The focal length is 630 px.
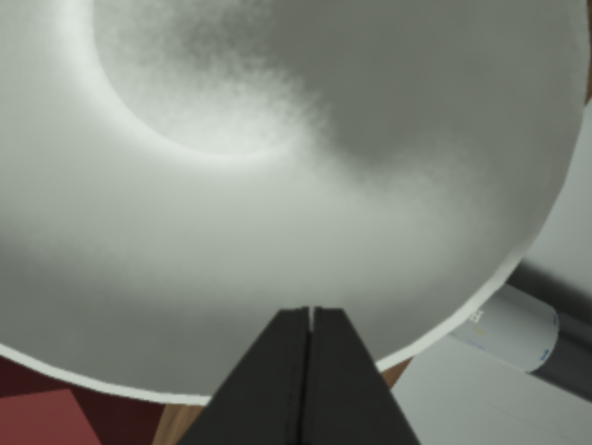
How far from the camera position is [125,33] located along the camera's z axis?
0.150m

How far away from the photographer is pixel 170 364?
0.159 m

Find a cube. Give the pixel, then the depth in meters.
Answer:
(29,435), 0.169 meters

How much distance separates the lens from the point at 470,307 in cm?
13.2

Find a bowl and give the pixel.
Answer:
[153,18]

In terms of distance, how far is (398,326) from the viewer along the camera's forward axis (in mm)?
145

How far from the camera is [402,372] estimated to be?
0.680 feet

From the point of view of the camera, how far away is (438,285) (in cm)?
14.2

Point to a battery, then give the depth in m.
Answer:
(546,345), 0.170 m

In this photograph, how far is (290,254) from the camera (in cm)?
16.7
